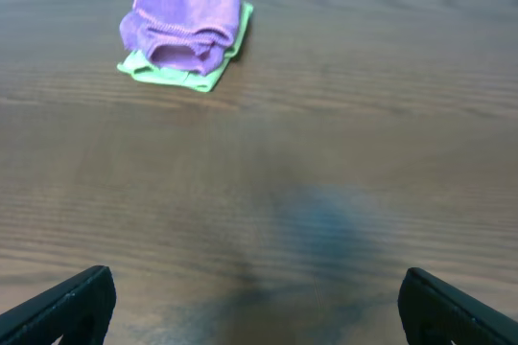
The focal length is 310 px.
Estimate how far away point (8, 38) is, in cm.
41.5
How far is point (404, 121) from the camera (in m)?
0.323
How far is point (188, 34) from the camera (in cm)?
33.7
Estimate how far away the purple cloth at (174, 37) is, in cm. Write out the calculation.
Physical size ~ 13.1 cm
Endpoints: (122, 37), (234, 37)
Apparent size = 234 - 122 = 112 px
Distance from the camera = focal length * physical size / apparent size = 310 * 13.1 / 112 = 36.3 cm
